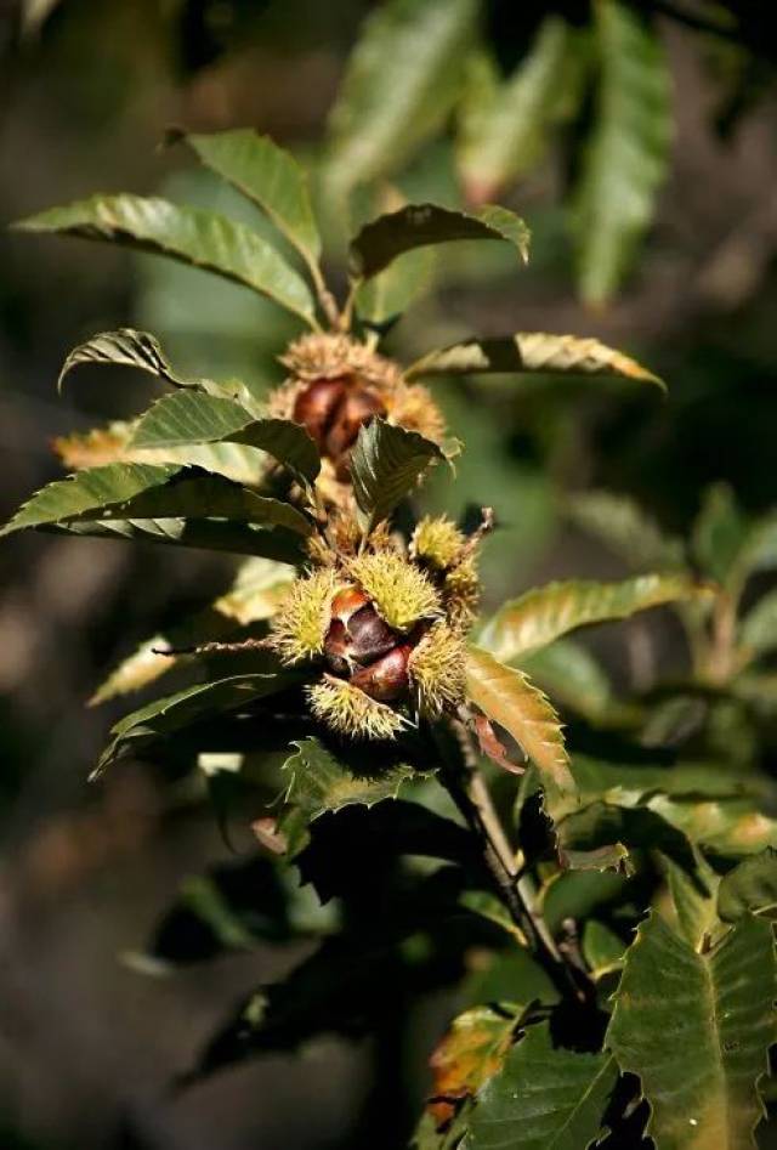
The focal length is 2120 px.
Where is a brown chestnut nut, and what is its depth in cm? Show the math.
Pixel: (352, 419)
Opposite edges: (329, 453), (370, 391)
Size in pixels = sqrt((370 - 329)**2 + (453 - 391)**2) = 74 px
Real size ~ 2.1 cm
Distance = focal length * real size / size in pixels = 2120 * 2.1 / 74 = 60.2 cm
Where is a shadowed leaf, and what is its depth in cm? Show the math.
Pixel: (196, 534)
Opposite edges: (43, 527), (302, 547)
Size in pixels = sqrt((302 - 43)**2 + (547 - 527)**2) = 260 px
Real size ~ 7.0 cm
Distance = focal length * real size / size in pixels = 2120 * 7.0 / 260 = 57.1 cm
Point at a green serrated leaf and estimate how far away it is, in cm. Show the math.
Pixel: (182, 241)
Opposite edges: (17, 224), (306, 284)
Size in pixels = sqrt((306 - 17)**2 + (284 - 224)**2) = 295 px
Real size ~ 8.7 cm
Distance = focal length * real size / size in pixels = 2120 * 8.7 / 295 = 62.5 cm
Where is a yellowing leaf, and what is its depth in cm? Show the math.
Pixel: (532, 358)
Opposite edges: (413, 363), (663, 383)
Size in pixels = sqrt((663 - 413)**2 + (383 - 363)**2) = 251 px
Real size ~ 7.2 cm
Distance = focal length * real size / size in pixels = 2120 * 7.2 / 251 = 60.8 cm
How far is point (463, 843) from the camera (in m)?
0.599
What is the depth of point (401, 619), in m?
0.539
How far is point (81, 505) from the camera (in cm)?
53.5
